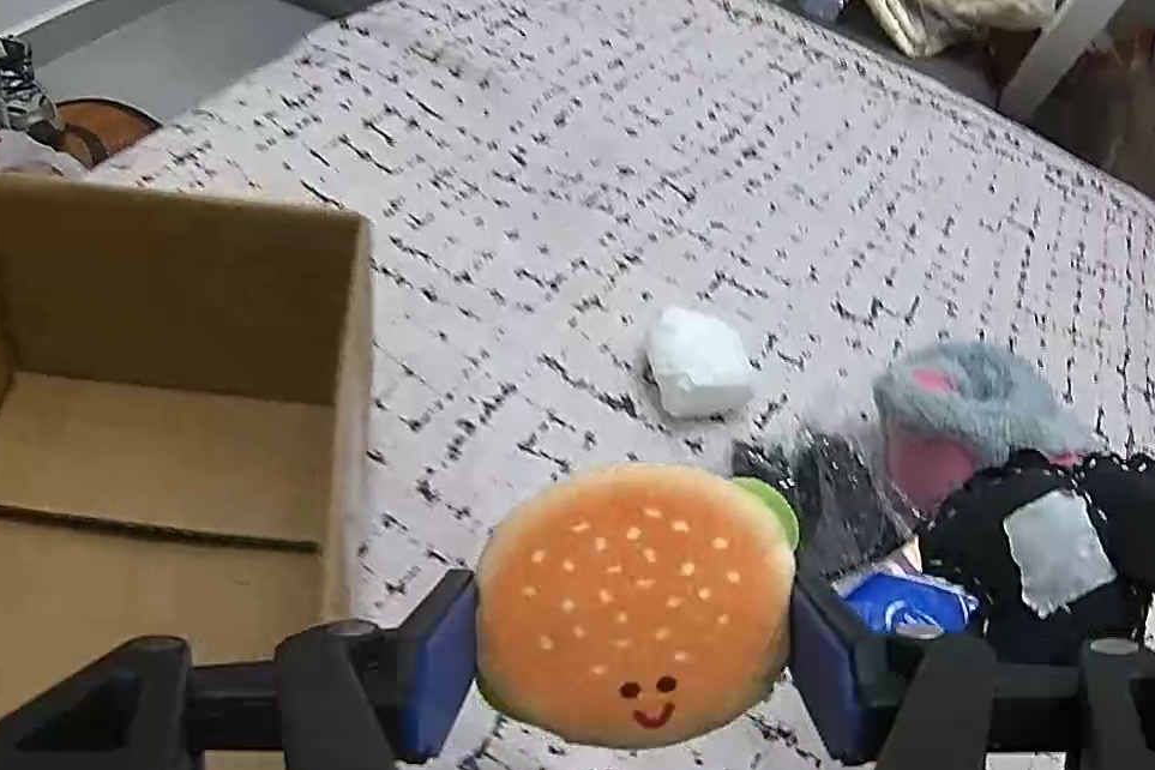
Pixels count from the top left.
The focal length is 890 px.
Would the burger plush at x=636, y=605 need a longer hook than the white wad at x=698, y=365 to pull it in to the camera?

no

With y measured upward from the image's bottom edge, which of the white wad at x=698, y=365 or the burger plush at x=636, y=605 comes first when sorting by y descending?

the white wad

